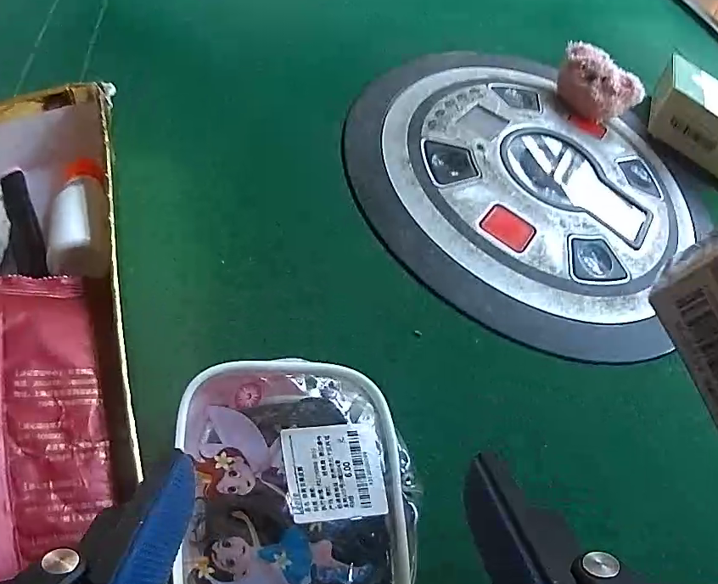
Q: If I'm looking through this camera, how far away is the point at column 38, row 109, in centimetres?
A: 21.3cm
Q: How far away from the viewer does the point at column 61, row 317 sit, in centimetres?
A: 15.3cm
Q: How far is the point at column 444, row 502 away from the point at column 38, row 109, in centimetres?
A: 25.4cm
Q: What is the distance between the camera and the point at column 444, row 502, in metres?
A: 0.174m
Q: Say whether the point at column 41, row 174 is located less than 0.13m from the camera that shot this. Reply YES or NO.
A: NO
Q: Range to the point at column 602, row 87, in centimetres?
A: 28.9cm
